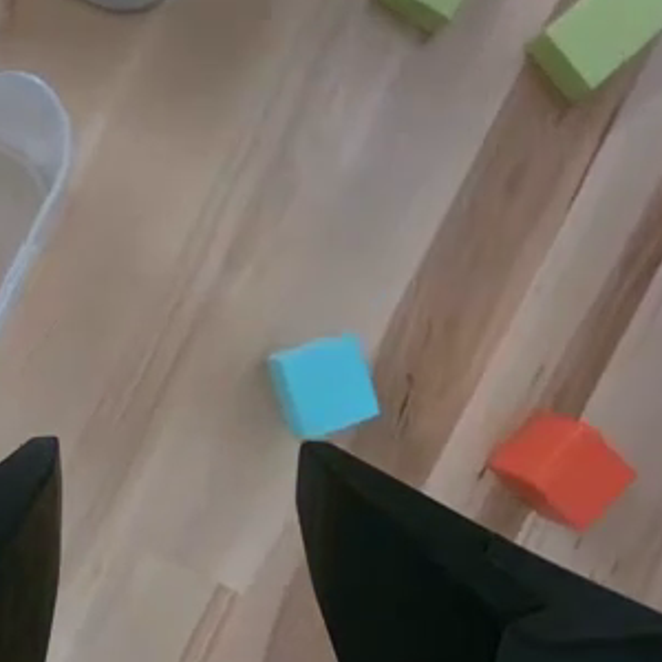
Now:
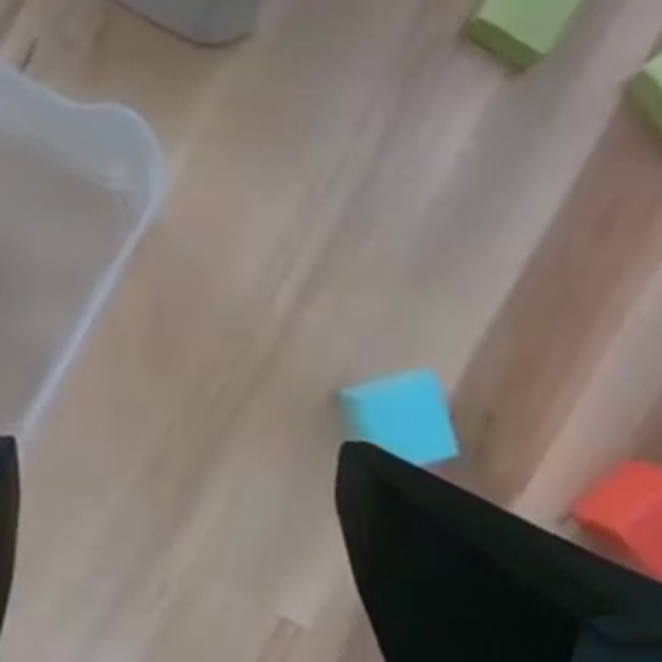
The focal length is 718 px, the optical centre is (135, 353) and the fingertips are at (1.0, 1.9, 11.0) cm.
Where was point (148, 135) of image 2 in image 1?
[63, 106]
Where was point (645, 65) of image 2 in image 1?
[546, 28]
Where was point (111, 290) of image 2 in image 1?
[28, 267]
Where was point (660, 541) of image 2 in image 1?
[571, 487]
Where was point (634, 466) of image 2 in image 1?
[545, 419]
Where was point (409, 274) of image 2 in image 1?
[330, 238]
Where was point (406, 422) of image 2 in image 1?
[331, 384]
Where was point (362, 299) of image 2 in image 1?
[286, 263]
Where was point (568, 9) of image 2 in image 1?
out of view
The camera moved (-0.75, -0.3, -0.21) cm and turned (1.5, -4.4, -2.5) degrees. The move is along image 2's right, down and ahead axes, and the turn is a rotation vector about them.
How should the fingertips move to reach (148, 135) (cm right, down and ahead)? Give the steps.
Match in image 1: (63, 106)
Lens distortion: small
Without the rotation = (63, 106) rotated by (-1.5, 4.4, 2.5) degrees = (129, 126)
Disparity in x = 129 - 148 = -19 px
Pixels from centre = 129 - 135 = -6 px
Depth = (focal length · move right - pixels from centre · move ahead) / disparity = (718 · (-0.75) - (-6) · (-0.21)) / (-19) = (-538.5 - 1.26) / (-19) = -539.76 / (-19) = 28.4 cm
Right of the camera = (x - centre x) · depth / focal length = (148 - 135) · 28.4 / 718 = 0.5 cm
Down from the camera = (y - centre y) · depth / focal length = (135 - 353) · 28.4 / 718 = -8.6 cm
Offset = (right, down, depth) - fingertips = (0.5, -8.6, 28.4) - (1.0, 1.9, 11.0) = (-0.5, -10.5, 17.4) cm
Between the fingers? no
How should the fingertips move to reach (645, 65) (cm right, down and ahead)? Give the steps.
Match in image 1: (546, 28)
Lens distortion: small, but the shift is too small to rely on once the turn is undone
Estimated depth ≈ 25.6 cm
Right of the camera ≈ 18.5 cm
Down from the camera ≈ -10.5 cm
Offset = (right, down, depth) - fingertips = (18.5, -10.5, 25.6) - (1.0, 1.9, 11.0) = (17.5, -12.4, 14.6) cm
Between the fingers? no
